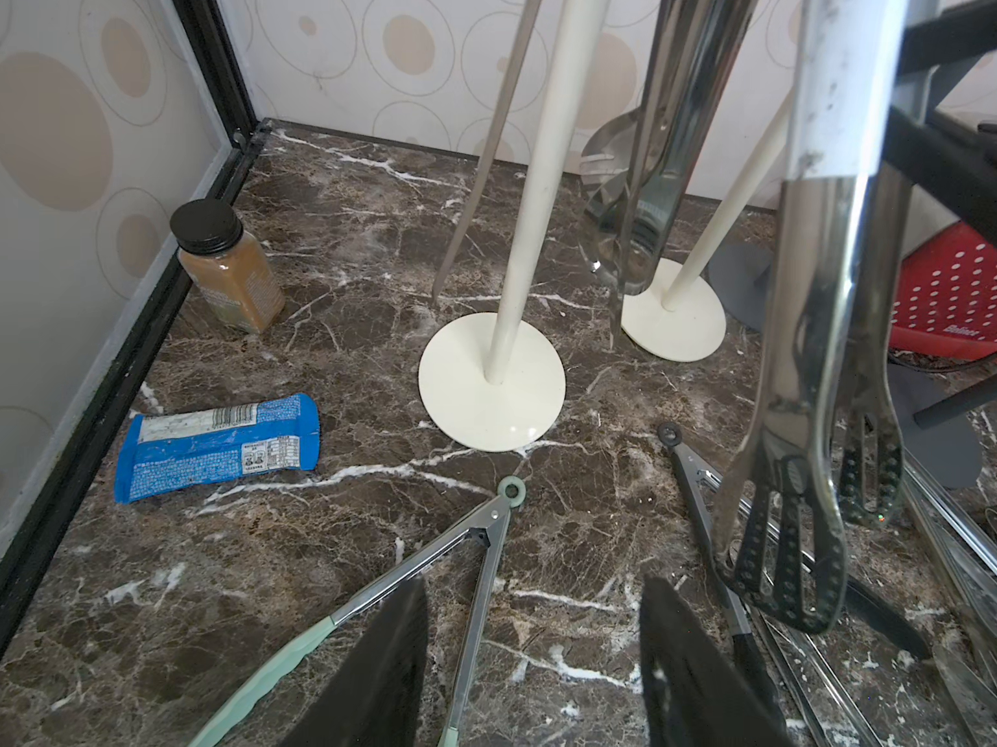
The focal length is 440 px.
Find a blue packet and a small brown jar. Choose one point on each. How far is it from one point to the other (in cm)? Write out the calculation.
Blue packet: at (214, 446), depth ≈ 32.8 cm
Small brown jar: at (223, 259), depth ≈ 32.5 cm
Offset across the image ≈ 13.2 cm
Depth offset = 32.8 − 32.5 = 0.3 cm
Distance = √(offset across the image² + depth offset²) = √(13.2² + 0.3²) = 13.2 cm
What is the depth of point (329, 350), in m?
0.401
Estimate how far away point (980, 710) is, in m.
0.348
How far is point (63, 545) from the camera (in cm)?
29.3
